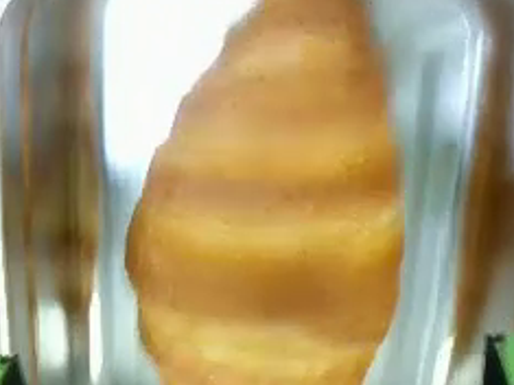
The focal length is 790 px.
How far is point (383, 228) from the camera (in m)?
0.18
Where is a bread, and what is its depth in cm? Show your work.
Location: (265, 232)
Endpoints: (130, 225), (401, 225)
Apparent span = 401 − 130 = 271 px
Actual span ≈ 6.4 cm
Distance from the camera = focal length × actual span / apparent span = 790 × 6.4 / 271 = 18.7 cm
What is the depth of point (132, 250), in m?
0.19
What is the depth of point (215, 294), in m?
0.18
